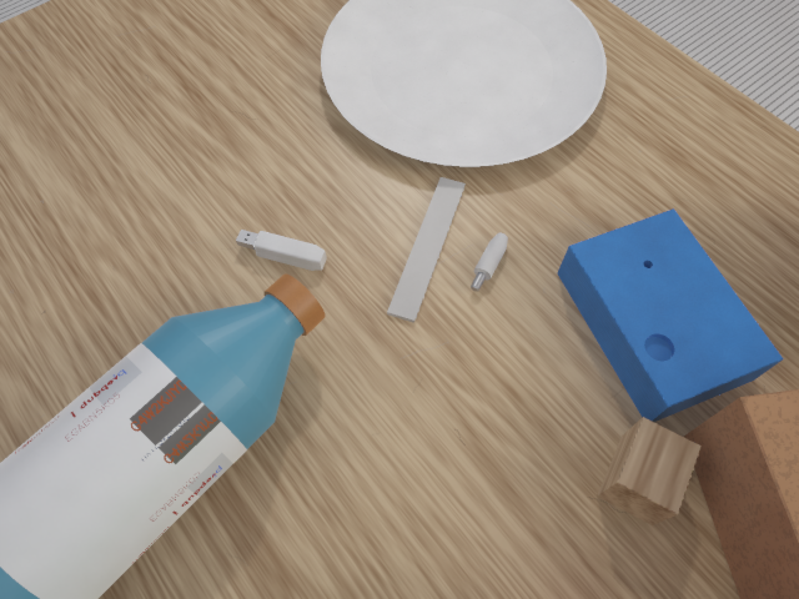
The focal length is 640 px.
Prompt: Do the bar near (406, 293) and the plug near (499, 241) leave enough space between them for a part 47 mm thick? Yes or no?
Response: no

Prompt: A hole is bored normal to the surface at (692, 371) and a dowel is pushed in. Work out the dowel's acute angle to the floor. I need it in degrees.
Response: 90 deg

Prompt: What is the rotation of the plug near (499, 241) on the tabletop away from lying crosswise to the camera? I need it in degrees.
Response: 62 deg

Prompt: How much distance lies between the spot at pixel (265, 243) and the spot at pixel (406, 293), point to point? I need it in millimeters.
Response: 85 mm

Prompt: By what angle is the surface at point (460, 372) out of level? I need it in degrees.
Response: 0 deg

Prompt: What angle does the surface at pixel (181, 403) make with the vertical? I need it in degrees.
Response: 67 deg

